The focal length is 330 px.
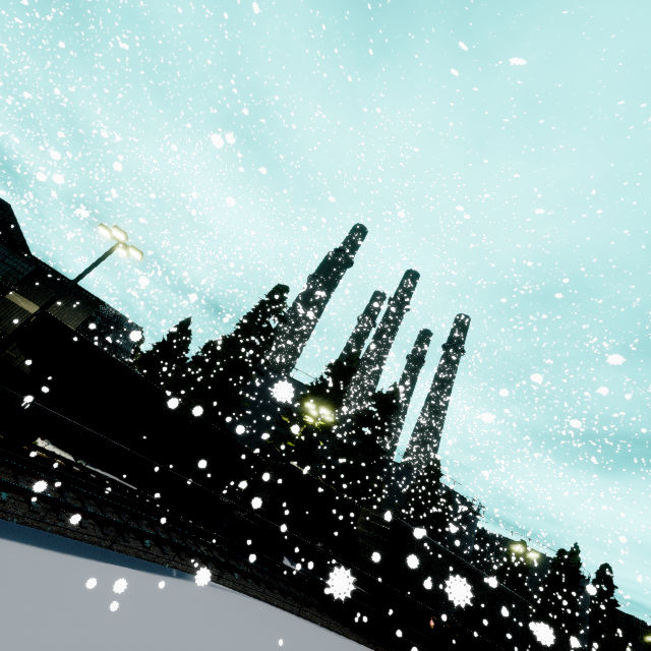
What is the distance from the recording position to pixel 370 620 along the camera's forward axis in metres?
14.9

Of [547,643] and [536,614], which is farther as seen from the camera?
[536,614]

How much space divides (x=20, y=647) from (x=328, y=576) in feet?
53.3

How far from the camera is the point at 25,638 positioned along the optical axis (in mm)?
4070

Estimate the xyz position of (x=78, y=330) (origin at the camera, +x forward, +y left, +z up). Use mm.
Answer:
(19844, 15038, -279)

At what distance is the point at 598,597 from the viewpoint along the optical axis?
159ft

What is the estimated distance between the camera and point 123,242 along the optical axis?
17.5 metres

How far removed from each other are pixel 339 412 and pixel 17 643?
30.4m

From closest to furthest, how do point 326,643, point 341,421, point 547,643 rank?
point 547,643
point 326,643
point 341,421

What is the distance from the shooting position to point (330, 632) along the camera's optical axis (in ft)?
42.5

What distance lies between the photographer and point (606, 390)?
253 inches

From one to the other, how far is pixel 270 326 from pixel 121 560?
22830 mm

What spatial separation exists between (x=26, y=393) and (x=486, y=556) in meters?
56.6

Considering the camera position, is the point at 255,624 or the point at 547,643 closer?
the point at 547,643

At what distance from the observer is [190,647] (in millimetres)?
5934

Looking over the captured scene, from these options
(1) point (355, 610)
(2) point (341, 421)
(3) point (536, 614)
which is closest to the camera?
(1) point (355, 610)

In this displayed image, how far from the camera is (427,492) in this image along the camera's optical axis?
114ft

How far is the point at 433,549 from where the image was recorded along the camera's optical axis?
56.4ft

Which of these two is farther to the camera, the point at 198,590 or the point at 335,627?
the point at 335,627

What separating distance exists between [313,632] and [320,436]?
817 inches

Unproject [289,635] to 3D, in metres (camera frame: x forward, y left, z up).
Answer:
(9.41, 1.04, -8.96)

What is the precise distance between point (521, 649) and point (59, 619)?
24.3m

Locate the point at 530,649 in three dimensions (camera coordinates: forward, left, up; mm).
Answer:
(20016, -12604, -19922)
